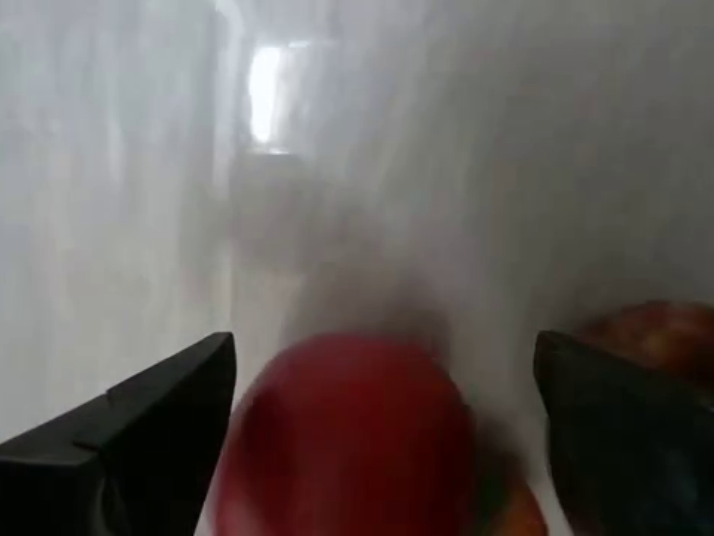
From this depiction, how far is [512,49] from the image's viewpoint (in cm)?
13.1

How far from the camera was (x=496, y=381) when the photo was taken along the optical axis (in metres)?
0.166

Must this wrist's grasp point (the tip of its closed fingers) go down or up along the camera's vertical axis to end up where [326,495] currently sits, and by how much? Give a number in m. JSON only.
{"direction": "down", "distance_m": 0.025}

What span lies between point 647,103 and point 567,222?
0.124ft

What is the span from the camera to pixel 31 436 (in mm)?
61

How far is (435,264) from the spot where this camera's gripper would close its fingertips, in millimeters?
51

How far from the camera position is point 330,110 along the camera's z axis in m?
0.139

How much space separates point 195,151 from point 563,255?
11.7 centimetres

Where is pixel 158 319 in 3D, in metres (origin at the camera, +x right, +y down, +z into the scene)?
(-0.069, 0.018, 0.165)

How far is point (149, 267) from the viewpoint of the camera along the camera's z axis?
0.159 m

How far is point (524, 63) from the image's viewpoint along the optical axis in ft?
0.433

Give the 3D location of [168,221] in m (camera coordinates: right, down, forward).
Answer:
(-0.061, -0.015, 0.153)

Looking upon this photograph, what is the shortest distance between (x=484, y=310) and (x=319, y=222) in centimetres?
6.0

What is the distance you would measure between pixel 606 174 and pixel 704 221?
0.033 metres

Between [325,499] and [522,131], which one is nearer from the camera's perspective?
[325,499]

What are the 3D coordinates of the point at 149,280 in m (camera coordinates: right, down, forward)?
(-0.070, 0.004, 0.160)

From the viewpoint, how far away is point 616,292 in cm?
15.2

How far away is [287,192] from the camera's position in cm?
14.8

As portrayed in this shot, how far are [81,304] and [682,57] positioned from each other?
7.81 inches

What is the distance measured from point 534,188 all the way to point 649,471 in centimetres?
8.9

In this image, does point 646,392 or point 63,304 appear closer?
point 646,392

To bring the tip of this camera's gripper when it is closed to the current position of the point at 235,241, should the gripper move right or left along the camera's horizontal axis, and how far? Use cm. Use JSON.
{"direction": "left", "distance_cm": 4.5}

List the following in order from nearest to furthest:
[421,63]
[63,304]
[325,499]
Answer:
[325,499]
[421,63]
[63,304]

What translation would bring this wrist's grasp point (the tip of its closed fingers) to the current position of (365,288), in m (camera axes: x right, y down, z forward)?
(-0.004, -0.014, 0.047)

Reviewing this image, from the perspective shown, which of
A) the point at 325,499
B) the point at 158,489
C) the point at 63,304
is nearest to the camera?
the point at 158,489

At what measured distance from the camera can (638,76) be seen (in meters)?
0.132
